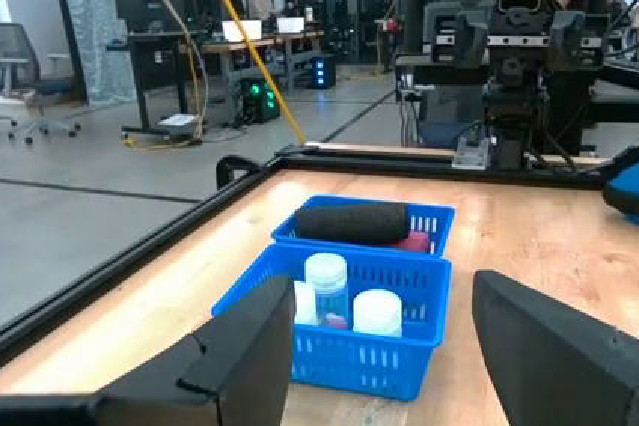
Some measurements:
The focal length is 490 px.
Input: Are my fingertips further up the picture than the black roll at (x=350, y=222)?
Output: no
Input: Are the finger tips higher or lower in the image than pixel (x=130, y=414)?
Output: higher
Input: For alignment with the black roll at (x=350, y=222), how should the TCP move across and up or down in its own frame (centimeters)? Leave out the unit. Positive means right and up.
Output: [-0.2, -11.3]
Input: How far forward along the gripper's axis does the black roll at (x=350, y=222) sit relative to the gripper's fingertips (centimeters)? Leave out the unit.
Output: 31.5
